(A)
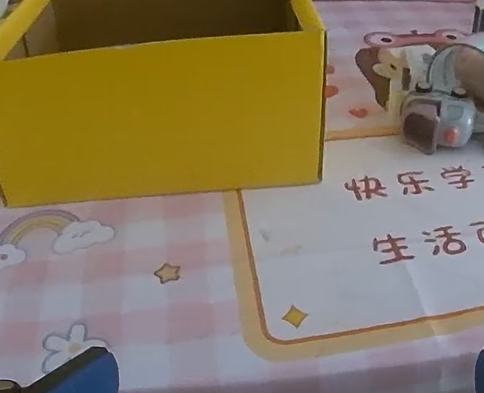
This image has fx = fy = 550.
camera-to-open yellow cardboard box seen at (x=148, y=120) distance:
352 mm
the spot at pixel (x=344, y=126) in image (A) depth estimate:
458 mm
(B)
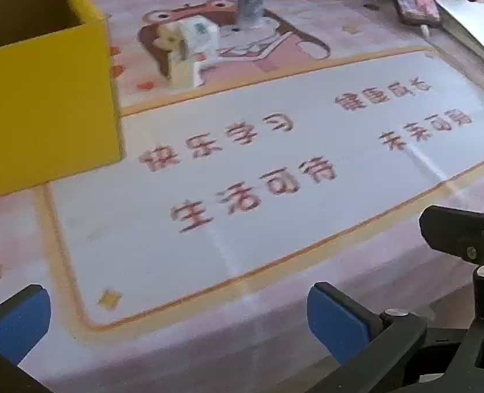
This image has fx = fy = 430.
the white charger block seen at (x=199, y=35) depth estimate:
423 mm
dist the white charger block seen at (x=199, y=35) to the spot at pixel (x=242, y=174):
182 mm
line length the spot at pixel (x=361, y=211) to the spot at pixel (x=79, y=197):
207 mm
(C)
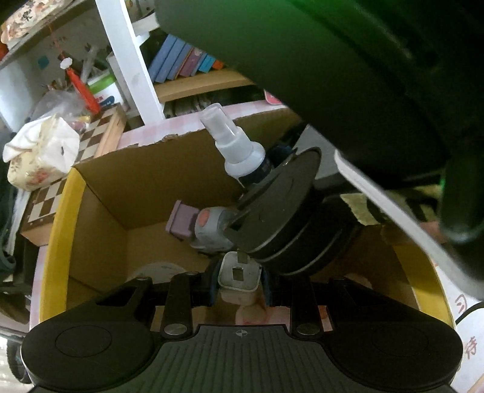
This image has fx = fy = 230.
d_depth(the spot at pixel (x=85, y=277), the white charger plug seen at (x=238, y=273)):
22 mm
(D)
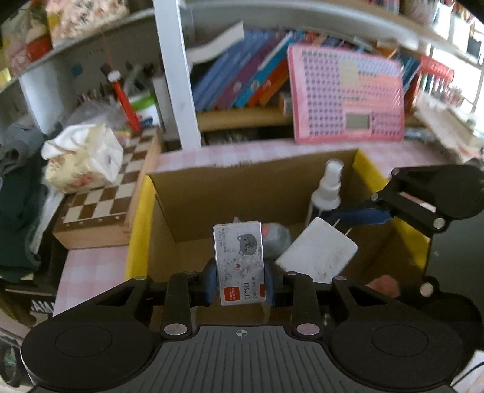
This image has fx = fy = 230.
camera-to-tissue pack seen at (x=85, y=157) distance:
266 mm
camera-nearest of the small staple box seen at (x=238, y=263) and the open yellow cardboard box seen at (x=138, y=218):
the small staple box
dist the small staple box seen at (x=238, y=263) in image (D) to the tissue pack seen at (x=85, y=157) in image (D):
285 mm
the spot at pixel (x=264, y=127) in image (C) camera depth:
178 mm
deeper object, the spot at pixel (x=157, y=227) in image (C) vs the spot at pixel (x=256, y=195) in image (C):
the spot at pixel (x=157, y=227) in image (C)
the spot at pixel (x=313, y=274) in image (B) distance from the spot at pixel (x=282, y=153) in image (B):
114 mm
